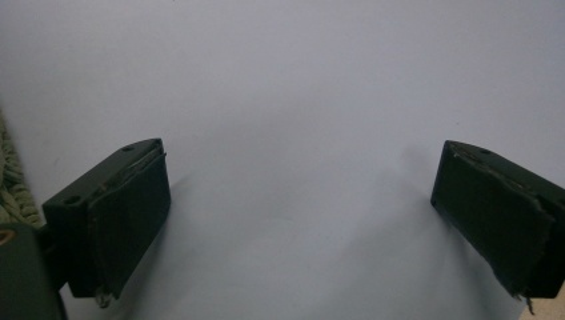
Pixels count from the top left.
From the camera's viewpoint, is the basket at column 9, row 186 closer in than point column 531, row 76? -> Yes.
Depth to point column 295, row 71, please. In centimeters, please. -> Roughly 13.7 centimeters.
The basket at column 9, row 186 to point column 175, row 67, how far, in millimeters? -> Roughly 78 millimeters.
